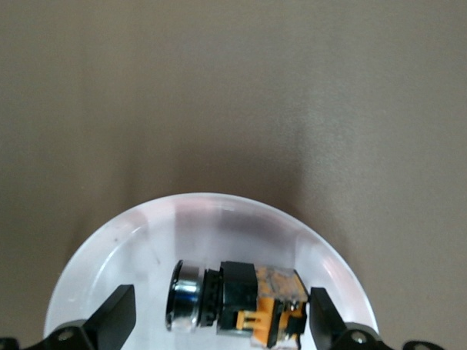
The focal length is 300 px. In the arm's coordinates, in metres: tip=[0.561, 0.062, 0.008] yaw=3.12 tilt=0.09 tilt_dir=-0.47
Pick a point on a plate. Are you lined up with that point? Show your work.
Plate: pixel (209, 228)
Going straight down, the gripper lands at: (225, 294)
Offset right in the image ≈ -0.010 m
Offset up in the image ≈ 0.034 m
Image right, in the arm's axes = (cos(yaw), sin(yaw)) = (cos(3.12), sin(3.12)) = (-1.000, 0.022)
Image up, in the arm's axes = (-sin(yaw), cos(yaw)) = (-0.022, -1.000)
Move = offset right · image right + offset up · image up = -0.010 · (-1.000, 0.022) + 0.034 · (-0.022, -1.000) = (0.009, -0.034) m
New position = tip + move = (0.561, 0.062) + (0.009, -0.034) = (0.570, 0.028) m
Distance to move = √(0.009² + (-0.034)²) = 0.035 m
Lined up (within 0.02 m)? 0.035 ≥ 0.02, so no
